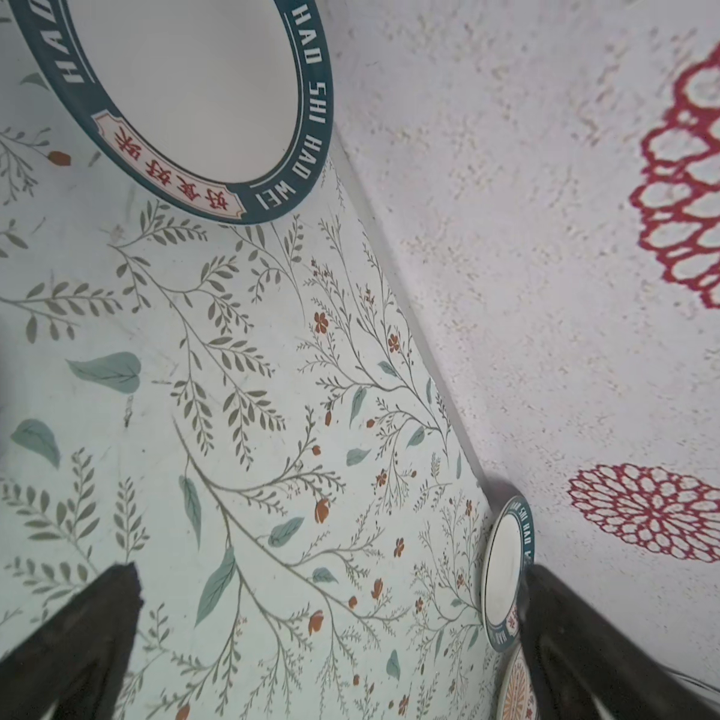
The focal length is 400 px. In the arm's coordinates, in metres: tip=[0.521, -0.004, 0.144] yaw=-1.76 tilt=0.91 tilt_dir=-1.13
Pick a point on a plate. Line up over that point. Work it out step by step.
Plate: at (194, 86)
Where the gripper would land: (109, 476)
Error right in the image ~ 0.041 m
Error up in the image ~ 0.192 m
Image right, in the arm's axes = (cos(yaw), sin(yaw)) = (cos(-1.76), sin(-1.76)) = (-0.188, -0.982)
Image up, in the arm's axes = (-sin(yaw), cos(yaw)) = (0.982, -0.188)
Move = error right * image right + error up * image up = 0.041 * (-0.188, -0.982) + 0.192 * (0.982, -0.188) = (0.181, -0.076) m
Target = tip + move = (0.521, -0.004) + (0.181, -0.076) = (0.702, -0.080) m
Distance to move = sqrt(0.181**2 + (-0.076)**2) = 0.196 m
Lined up to begin with (within 0.02 m)? 0.196 >= 0.02, so no
